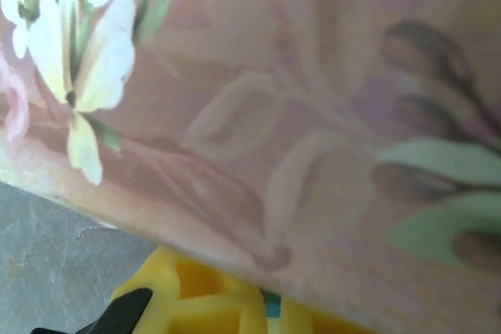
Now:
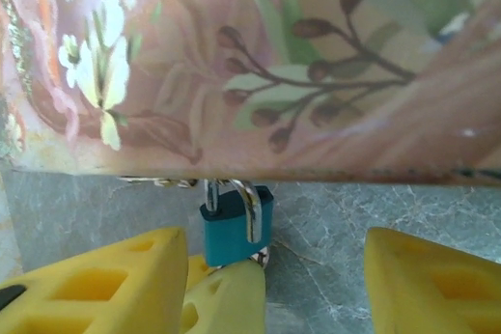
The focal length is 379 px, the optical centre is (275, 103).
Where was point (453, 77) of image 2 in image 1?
out of view
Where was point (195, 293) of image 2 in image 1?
out of view
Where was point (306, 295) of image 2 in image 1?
out of view
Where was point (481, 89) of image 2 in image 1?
out of view
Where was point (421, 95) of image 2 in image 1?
out of view
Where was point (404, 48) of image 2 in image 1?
out of view
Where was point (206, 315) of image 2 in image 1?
out of view
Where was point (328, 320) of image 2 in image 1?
out of view
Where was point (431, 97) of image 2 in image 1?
out of view
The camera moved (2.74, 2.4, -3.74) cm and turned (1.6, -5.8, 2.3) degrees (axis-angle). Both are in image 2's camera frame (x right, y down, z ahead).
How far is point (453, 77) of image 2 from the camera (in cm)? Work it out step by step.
In image 1: out of view, so can't triangulate
Estimated depth: about 4.4 cm
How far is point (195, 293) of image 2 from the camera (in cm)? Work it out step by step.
In image 1: out of view, so can't triangulate
Estimated depth: about 13.1 cm
